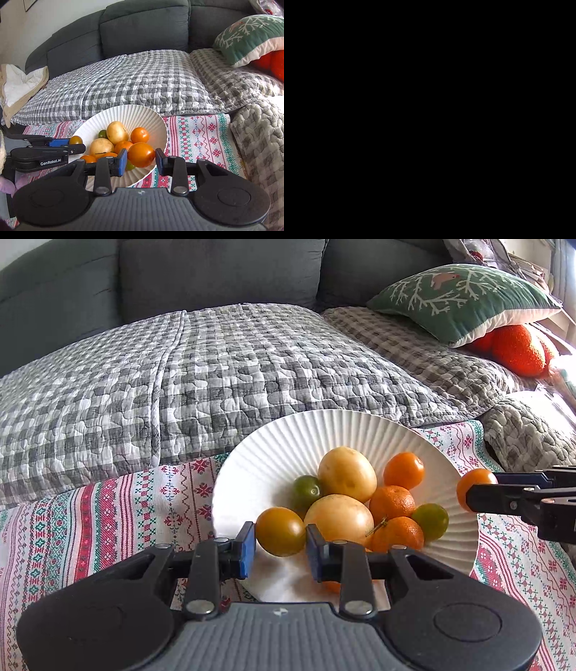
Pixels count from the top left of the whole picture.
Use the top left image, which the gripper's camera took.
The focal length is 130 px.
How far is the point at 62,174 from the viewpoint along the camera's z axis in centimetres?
6.8

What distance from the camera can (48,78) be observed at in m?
0.911

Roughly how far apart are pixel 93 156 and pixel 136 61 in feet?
1.592

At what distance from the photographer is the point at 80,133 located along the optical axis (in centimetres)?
28.2

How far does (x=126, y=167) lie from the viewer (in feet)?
0.648

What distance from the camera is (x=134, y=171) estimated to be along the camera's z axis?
193mm

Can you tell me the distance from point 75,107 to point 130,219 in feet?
1.306

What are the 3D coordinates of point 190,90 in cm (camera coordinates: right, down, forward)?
(11.7, -7.0, 28.9)

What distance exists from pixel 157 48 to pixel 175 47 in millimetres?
101

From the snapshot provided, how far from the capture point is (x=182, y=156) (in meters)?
0.215

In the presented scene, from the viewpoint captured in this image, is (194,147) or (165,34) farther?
(165,34)

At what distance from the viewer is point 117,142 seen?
239 mm

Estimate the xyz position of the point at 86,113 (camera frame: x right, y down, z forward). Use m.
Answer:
(-0.161, -0.021, 0.370)

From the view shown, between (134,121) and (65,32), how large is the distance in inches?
41.63

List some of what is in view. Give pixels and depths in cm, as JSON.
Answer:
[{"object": "orange tomato", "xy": [141, 154], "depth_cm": 13.4}]

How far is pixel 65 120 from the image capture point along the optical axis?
0.392 m

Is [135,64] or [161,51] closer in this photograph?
[135,64]

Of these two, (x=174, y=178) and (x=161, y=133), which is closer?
(x=174, y=178)
